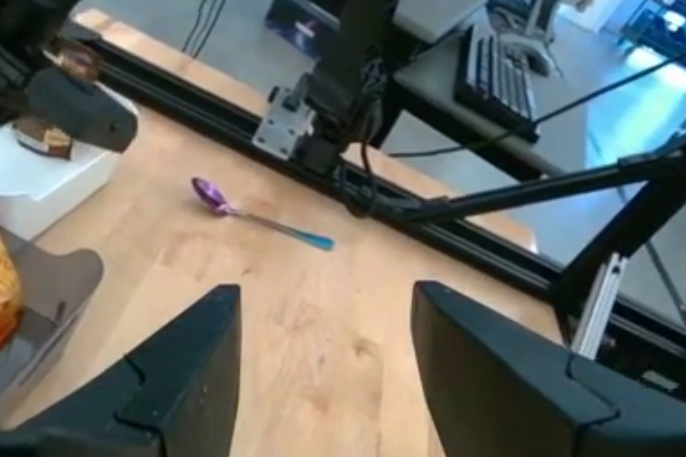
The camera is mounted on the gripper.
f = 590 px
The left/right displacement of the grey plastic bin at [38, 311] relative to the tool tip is 18 centimetres to the left.
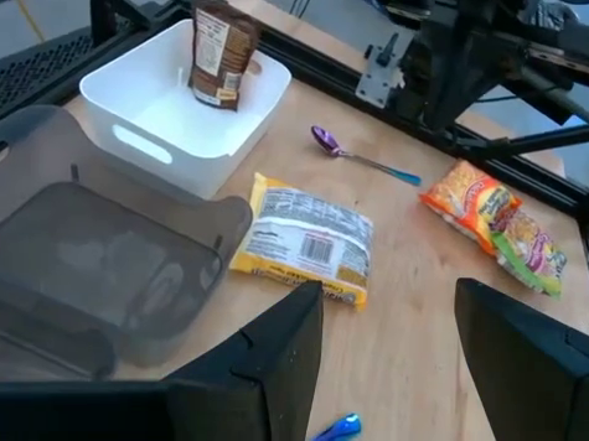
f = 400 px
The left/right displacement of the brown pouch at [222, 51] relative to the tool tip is 15 centimetres to the left.
